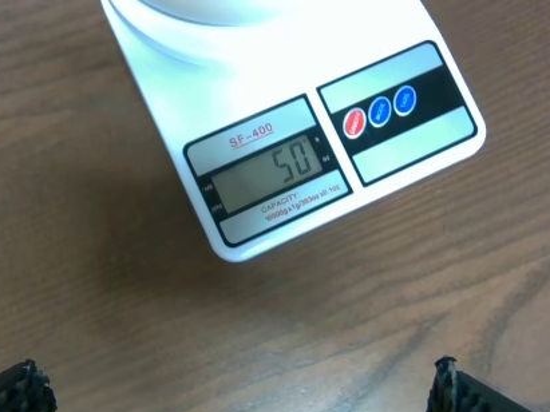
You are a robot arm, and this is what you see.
Q1. Which way should I jog the tool to line it up with the display at (272, 174), left or right?
A1. right

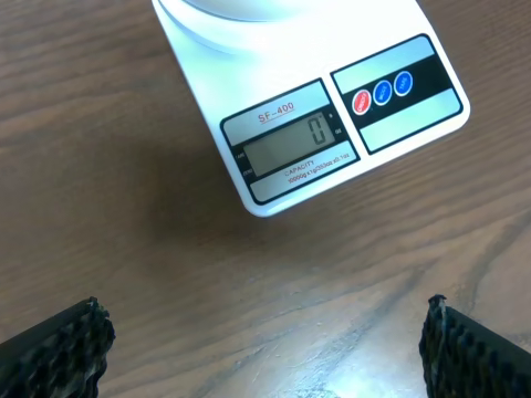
Q2. Which way should I jog the tool to line it up with the scale at (243, 66), left or right?
A2. left

